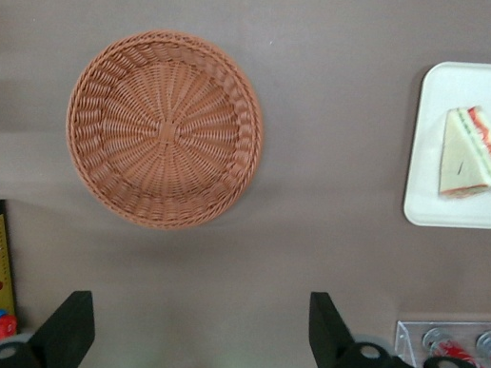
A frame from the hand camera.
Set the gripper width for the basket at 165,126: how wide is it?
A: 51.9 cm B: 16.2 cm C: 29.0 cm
C: 29.0 cm
